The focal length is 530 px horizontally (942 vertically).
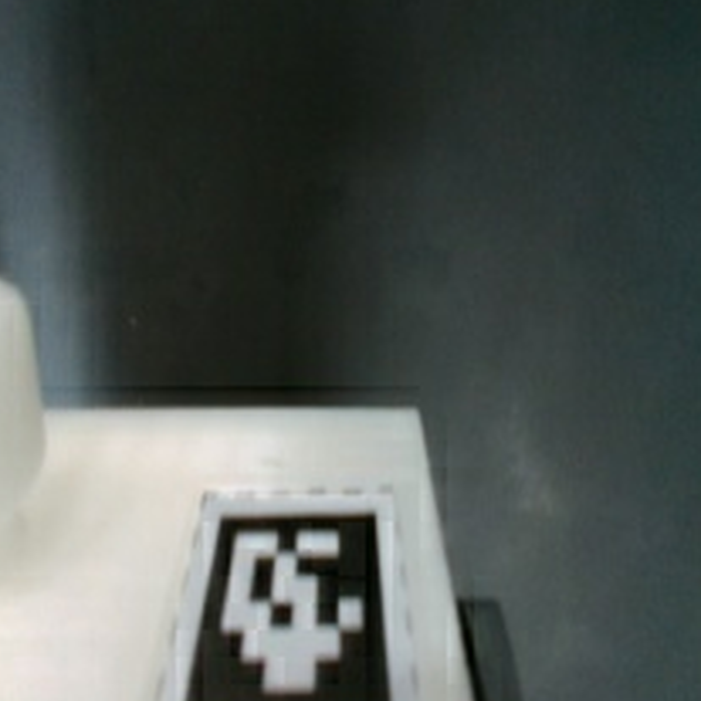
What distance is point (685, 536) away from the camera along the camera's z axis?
145mm

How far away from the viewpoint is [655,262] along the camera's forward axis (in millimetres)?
130

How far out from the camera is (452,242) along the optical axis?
0.129m

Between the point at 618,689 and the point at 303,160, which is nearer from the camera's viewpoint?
the point at 303,160

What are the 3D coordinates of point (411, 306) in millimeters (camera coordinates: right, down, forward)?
(15, -6, 132)

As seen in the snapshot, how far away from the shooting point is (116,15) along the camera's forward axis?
4.65 inches

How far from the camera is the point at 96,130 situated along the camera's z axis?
12.3 cm

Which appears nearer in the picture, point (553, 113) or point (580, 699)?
point (553, 113)

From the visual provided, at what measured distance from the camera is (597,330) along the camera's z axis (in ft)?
0.437

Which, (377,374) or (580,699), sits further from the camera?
(580,699)

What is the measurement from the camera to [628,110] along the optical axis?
12.3cm

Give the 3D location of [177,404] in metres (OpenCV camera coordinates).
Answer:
(-0.045, 0.008, 0.138)

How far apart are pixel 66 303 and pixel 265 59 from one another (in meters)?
0.061

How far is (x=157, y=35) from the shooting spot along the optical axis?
11.9 cm

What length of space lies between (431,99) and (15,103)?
95mm

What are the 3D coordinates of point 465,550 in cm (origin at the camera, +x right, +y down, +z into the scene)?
(3.1, 3.1, 14.6)

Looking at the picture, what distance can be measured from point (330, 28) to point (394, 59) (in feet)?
0.049

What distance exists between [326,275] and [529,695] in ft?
0.300

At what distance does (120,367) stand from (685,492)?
0.148m

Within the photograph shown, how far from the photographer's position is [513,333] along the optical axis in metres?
0.133
